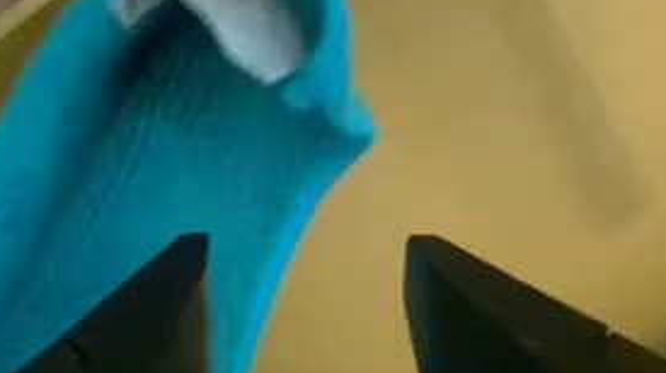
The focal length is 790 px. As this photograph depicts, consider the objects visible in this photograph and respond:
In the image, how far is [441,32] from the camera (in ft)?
0.57

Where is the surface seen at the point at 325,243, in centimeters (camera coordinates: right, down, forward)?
(-0.2, 1.3, 19.2)

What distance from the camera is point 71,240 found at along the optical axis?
0.14 m

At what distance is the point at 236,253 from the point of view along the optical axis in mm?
148

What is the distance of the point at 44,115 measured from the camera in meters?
0.12

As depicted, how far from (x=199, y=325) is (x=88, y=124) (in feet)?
0.19

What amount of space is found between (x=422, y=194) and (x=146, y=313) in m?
0.12

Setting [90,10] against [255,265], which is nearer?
[90,10]

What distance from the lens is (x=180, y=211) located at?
142 mm

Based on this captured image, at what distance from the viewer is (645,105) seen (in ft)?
0.62

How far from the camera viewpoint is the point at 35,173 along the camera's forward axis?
0.411 ft

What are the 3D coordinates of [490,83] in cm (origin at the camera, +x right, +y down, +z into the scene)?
(3.5, -2.3, 18.0)

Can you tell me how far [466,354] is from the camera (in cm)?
8.9

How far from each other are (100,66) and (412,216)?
0.303ft

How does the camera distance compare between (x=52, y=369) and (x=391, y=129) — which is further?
(x=391, y=129)

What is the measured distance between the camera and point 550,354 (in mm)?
75

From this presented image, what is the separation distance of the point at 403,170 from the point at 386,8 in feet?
0.13

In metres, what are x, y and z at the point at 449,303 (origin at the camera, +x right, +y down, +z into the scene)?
(0.013, 0.013, 0.093)

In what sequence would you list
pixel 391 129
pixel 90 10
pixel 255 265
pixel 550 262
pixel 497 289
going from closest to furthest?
pixel 497 289 → pixel 90 10 → pixel 255 265 → pixel 391 129 → pixel 550 262

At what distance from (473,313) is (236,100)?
0.07m

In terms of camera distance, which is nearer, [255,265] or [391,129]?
[255,265]

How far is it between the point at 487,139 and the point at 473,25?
0.092ft

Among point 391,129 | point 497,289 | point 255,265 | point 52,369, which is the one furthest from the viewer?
point 391,129
